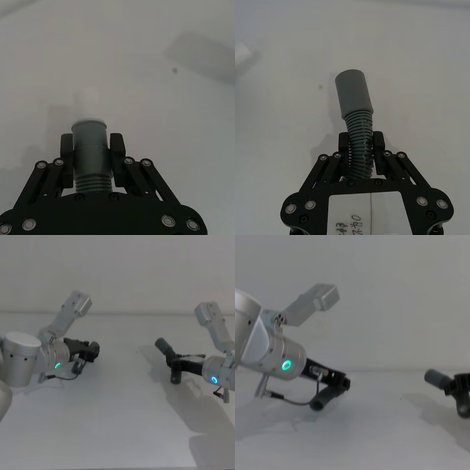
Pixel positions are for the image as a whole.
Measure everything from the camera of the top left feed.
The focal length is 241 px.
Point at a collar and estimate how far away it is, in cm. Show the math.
Position in the image: (90, 135)
Opposite edges: (73, 156), (108, 154)
Span in the image = sqrt((108 - 73)**2 + (156 - 154)**2) = 35 px
True span ~ 2.3 cm
Distance = focal length * true span / span in the image = 241 * 2.3 / 35 = 15.8 cm
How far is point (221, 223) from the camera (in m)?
0.170
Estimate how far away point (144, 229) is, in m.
0.095
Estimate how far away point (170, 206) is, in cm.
10.5
